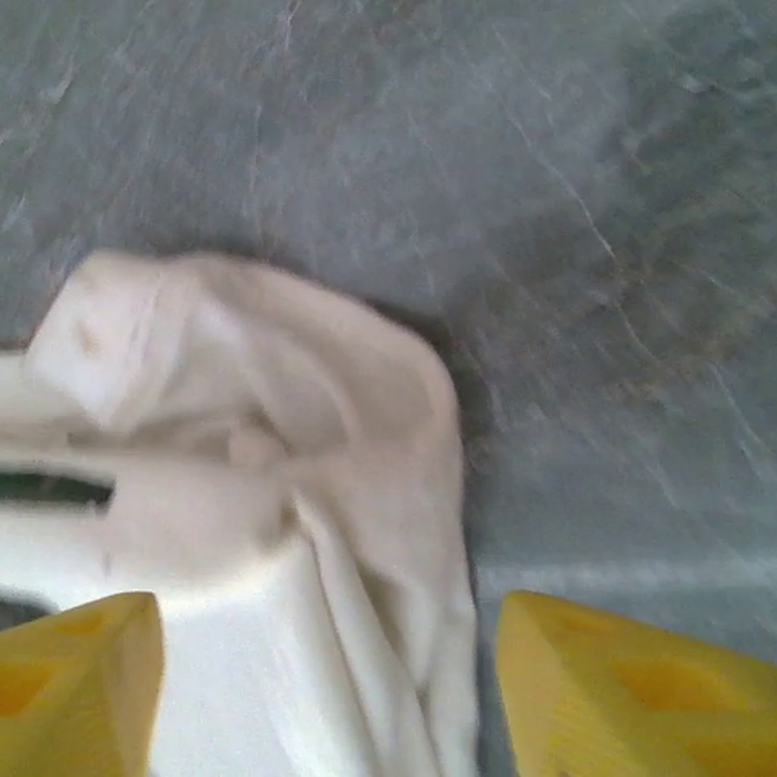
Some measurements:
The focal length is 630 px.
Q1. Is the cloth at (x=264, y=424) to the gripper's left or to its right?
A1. left

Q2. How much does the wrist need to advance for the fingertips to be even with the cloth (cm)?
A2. 6 centimeters

